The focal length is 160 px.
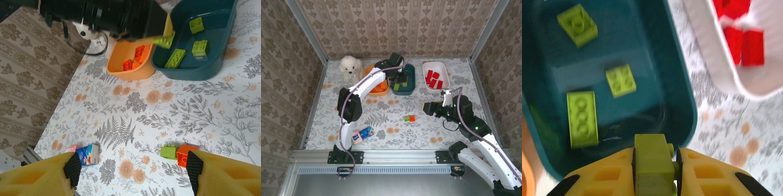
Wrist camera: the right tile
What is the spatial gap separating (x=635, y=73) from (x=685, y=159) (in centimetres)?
17.3

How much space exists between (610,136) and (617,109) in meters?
0.038

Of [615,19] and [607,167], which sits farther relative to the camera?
[615,19]

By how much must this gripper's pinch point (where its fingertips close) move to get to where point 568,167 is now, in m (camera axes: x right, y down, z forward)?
(-0.087, 0.035, 0.063)

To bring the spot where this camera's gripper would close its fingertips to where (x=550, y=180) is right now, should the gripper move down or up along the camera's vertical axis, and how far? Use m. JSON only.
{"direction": "down", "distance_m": 0.068}

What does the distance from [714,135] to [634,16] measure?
23.0cm

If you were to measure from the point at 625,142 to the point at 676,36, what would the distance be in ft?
0.506

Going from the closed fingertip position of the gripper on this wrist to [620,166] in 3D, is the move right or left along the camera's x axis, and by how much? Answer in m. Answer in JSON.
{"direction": "left", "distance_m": 0.016}

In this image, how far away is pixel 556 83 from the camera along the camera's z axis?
19.6 cm

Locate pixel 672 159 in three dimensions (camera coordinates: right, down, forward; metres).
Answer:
(0.010, 0.034, 0.087)

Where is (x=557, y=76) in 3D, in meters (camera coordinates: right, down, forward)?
(-0.121, -0.028, 0.197)

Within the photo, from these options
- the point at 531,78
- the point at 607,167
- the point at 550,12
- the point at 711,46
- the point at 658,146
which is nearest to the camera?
the point at 607,167

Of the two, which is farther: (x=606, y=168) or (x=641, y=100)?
(x=641, y=100)

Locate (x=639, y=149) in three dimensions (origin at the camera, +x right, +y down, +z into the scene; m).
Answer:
(-0.008, 0.029, 0.091)

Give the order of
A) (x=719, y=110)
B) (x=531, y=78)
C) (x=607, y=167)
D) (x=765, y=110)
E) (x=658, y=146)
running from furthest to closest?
(x=765, y=110) > (x=719, y=110) > (x=531, y=78) > (x=658, y=146) > (x=607, y=167)

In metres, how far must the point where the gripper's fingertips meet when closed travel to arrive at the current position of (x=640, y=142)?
0.013

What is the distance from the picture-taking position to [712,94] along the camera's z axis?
0.275 m

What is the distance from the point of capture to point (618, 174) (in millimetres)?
67

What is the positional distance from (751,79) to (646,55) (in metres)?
0.204

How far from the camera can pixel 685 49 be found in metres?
0.261

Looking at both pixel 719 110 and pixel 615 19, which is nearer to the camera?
pixel 615 19

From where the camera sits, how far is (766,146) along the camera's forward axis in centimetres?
31.1

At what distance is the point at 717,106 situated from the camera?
277mm

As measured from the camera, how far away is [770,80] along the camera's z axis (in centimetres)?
26.0

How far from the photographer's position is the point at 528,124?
135 mm

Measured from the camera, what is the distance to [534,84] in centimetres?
15.6

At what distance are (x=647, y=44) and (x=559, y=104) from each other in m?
0.143
